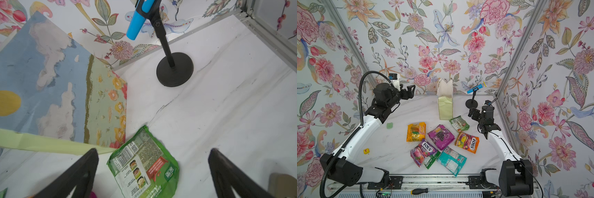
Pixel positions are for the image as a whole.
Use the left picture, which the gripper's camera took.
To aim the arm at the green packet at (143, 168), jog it 1.7 cm left and 16.7 cm down.
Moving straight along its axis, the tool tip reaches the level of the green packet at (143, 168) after 8.9 cm.
